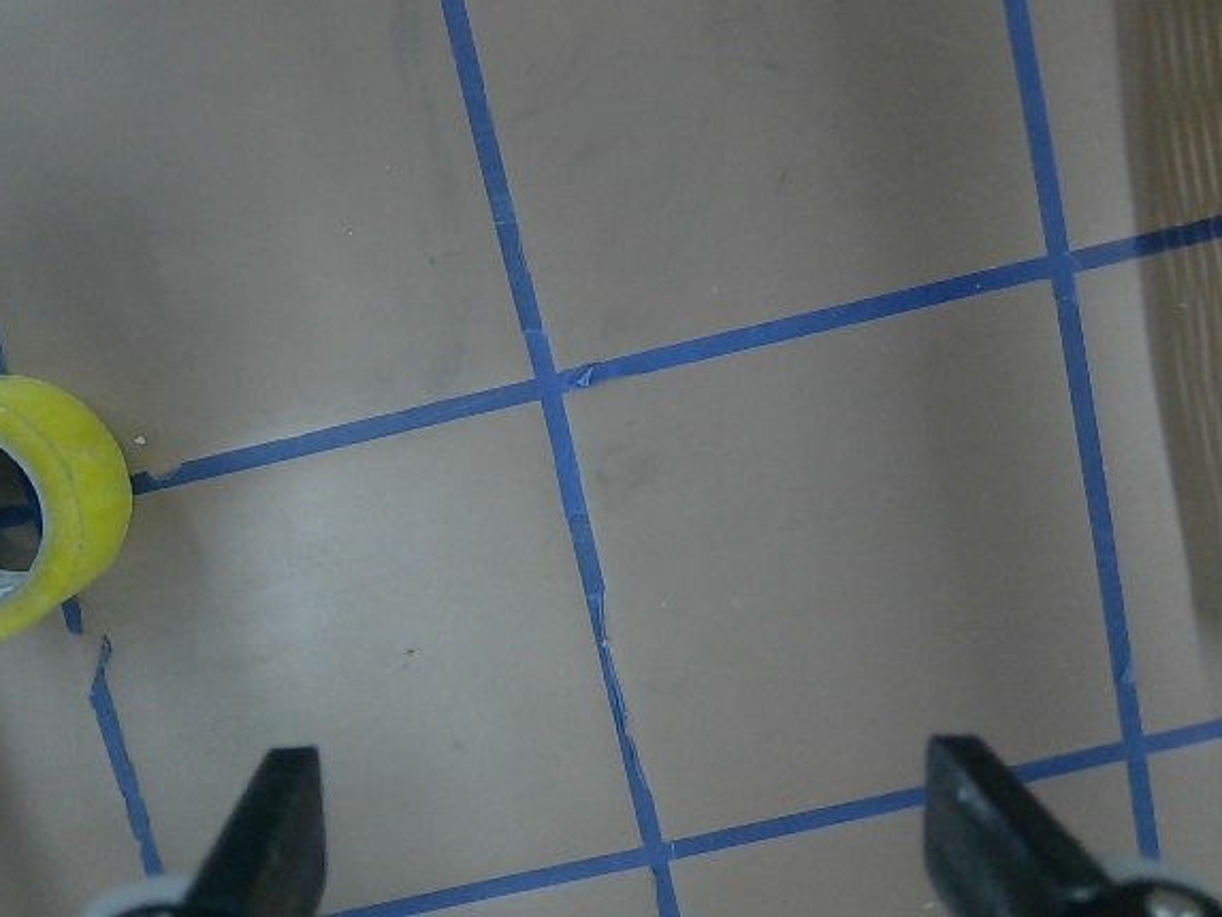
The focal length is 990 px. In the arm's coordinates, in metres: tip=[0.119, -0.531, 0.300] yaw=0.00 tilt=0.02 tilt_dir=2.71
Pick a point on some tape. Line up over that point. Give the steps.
Tape: at (43, 427)
Going straight down, the gripper lands at: (585, 475)
Offset right in the image ≈ -0.229 m
Offset up in the image ≈ 0.031 m
Image right, in the arm's axes = (cos(yaw), sin(yaw)) = (cos(0.00), sin(0.00)) = (1.000, 0.000)
Image up, in the arm's axes = (-sin(yaw), cos(yaw)) = (0.000, 1.000)
Move = offset right × image right + offset up × image up = -0.229 × (1.000, 0.000) + 0.031 × (0.000, 1.000) = (-0.229, 0.031) m
New position = tip + move = (0.119, -0.531) + (-0.229, 0.031) = (-0.110, -0.500) m
Length of the move = √((-0.229)² + 0.031²) = 0.231 m
Lined up to begin with (within 0.02 m)? 0.231 ≥ 0.02, so no
